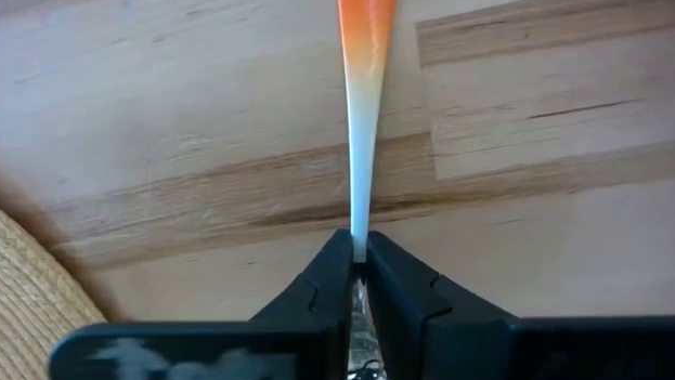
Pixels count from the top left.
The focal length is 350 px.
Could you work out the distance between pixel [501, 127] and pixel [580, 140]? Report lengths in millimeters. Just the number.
24
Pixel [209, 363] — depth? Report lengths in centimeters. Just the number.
3
